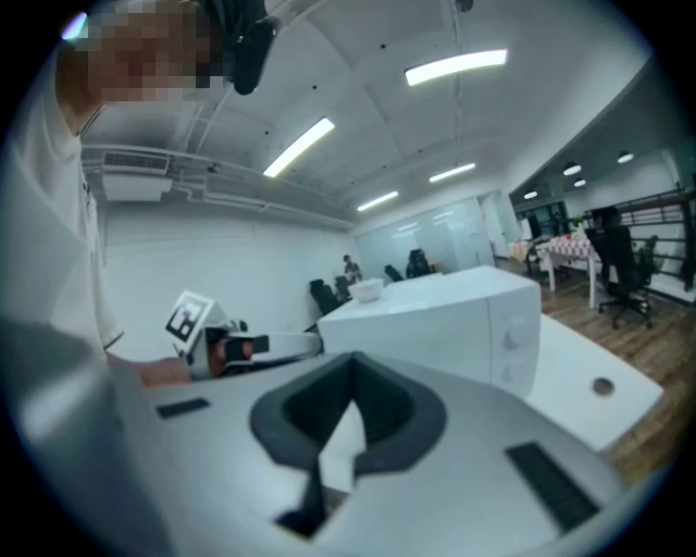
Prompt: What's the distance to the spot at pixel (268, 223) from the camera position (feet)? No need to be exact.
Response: 11

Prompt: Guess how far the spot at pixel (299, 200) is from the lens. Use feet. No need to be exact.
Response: 13

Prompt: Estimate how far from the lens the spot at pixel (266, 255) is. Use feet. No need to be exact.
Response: 11

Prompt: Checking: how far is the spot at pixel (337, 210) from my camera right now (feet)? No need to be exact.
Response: 18

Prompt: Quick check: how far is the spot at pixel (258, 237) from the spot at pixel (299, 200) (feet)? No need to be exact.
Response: 5

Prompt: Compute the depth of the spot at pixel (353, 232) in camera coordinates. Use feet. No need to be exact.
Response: 20

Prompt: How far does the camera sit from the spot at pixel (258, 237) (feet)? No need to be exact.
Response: 10

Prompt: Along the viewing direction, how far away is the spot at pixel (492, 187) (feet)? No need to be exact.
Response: 12

